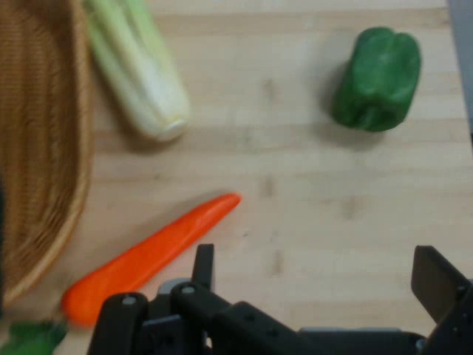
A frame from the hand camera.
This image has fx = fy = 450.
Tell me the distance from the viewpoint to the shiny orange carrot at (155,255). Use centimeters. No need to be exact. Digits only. 37
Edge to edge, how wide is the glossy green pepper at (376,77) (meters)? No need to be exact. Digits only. 0.06
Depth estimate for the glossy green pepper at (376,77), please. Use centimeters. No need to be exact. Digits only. 37
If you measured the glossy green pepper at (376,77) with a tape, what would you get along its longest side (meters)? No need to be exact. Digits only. 0.09
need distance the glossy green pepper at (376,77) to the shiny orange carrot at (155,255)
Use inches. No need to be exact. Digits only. 9
